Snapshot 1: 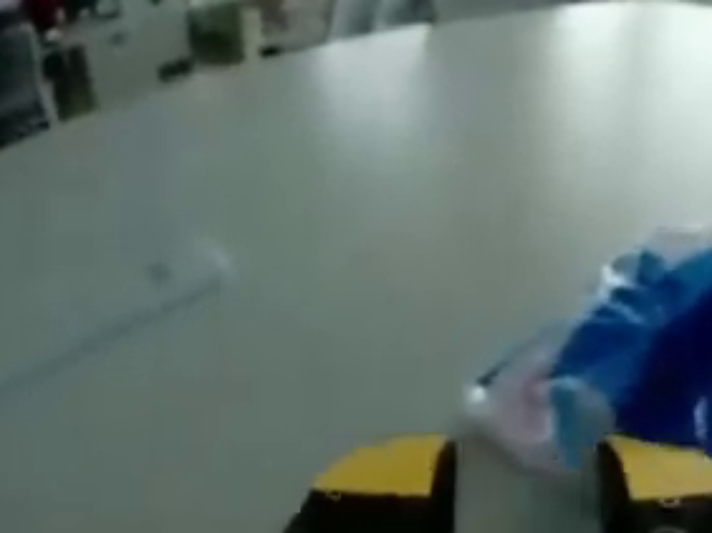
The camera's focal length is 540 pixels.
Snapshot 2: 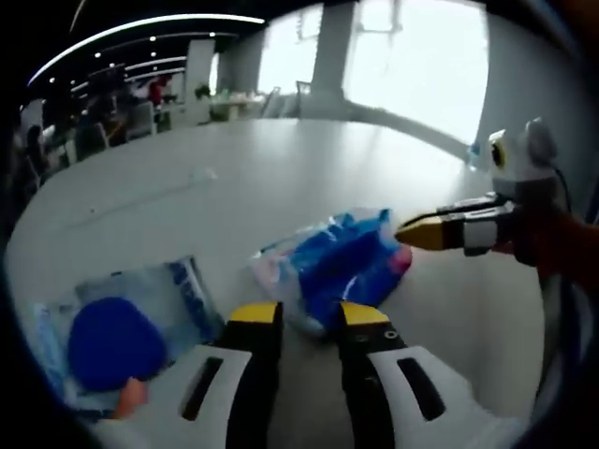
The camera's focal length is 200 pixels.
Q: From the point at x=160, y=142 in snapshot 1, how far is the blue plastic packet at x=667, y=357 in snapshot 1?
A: The distance is about 531 mm.
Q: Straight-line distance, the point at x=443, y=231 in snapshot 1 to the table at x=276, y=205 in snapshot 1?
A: Around 125 mm, point to point.
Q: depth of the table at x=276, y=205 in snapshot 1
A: 374 mm or so.
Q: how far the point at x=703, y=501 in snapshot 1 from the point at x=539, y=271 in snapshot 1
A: Roughly 197 mm in a straight line.
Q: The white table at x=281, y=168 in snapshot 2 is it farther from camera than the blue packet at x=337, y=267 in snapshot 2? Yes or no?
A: yes
